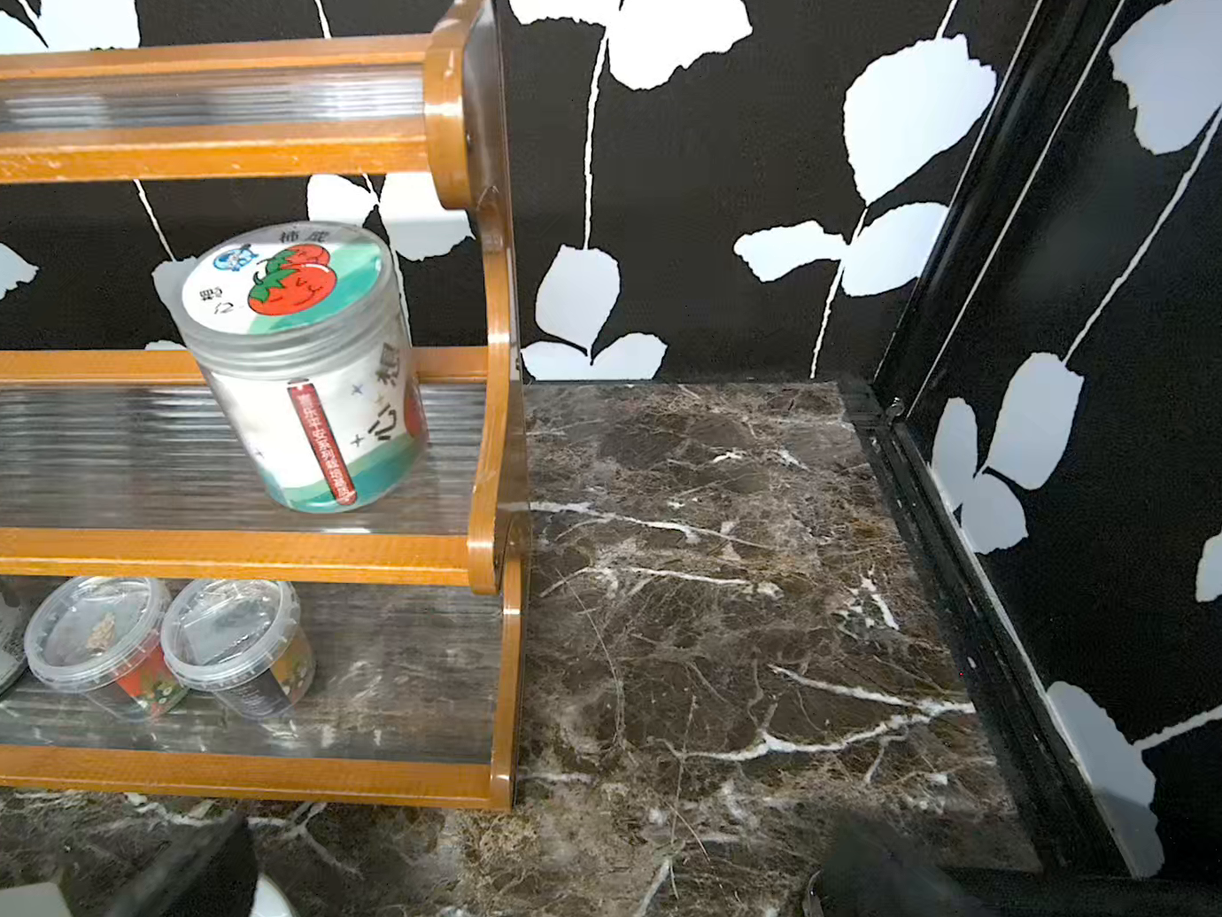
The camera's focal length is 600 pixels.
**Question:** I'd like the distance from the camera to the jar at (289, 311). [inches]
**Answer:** About 8.4 in.

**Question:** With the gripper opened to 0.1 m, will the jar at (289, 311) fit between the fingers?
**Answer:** Yes.

